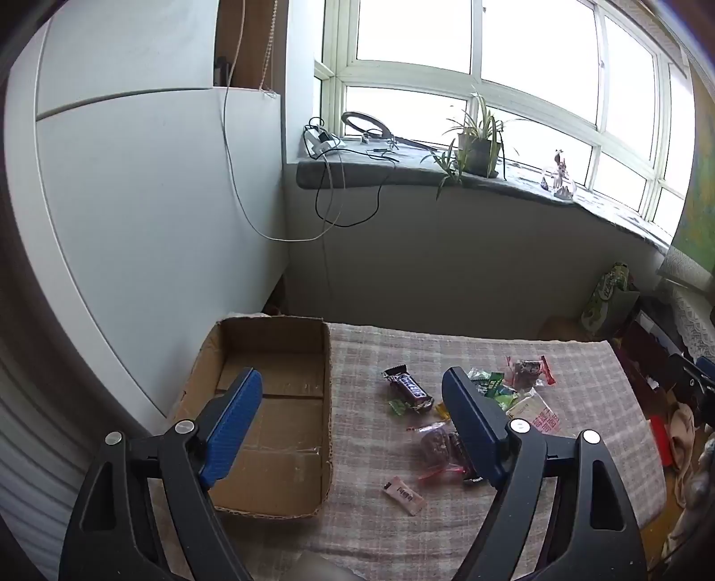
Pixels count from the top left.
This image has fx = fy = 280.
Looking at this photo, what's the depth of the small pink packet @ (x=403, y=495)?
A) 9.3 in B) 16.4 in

A

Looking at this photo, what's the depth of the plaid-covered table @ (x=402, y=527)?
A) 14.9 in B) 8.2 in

B

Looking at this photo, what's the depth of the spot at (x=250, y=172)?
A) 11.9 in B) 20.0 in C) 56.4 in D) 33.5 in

B

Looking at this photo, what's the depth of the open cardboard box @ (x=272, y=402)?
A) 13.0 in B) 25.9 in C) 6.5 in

A

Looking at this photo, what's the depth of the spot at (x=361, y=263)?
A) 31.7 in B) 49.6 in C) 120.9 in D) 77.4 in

A

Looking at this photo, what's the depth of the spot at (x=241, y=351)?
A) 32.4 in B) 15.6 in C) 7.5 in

B

